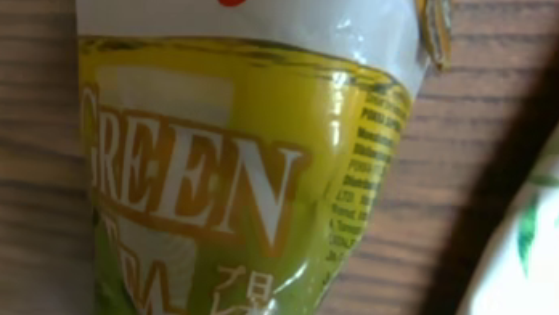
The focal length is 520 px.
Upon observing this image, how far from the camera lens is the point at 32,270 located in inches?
5.42

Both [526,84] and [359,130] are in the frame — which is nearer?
[359,130]

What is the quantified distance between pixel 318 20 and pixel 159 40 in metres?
0.02

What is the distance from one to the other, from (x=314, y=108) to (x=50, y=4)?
0.09 metres

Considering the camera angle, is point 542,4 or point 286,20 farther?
point 542,4

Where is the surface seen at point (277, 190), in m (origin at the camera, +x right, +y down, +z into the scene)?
(-0.001, 0.004, 0.063)

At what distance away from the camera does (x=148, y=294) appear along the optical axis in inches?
2.55

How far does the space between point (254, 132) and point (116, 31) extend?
0.082 feet

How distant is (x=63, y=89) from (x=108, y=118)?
6.5 centimetres

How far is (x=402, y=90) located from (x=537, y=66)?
0.09 m

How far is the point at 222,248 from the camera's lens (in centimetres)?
6.3

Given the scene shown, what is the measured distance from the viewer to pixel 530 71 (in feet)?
0.47

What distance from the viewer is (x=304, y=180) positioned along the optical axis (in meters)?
0.06

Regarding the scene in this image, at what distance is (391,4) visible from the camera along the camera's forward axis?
0.07 metres

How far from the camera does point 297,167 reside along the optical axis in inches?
2.47

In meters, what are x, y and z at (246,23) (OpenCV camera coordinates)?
(-0.004, -0.016, 0.063)

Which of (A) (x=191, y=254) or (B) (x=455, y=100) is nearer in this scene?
(A) (x=191, y=254)

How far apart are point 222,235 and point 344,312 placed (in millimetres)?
100

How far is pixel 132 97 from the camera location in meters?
0.07

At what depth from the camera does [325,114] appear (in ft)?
0.21

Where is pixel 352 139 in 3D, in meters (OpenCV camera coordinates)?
(0.008, -0.002, 0.065)
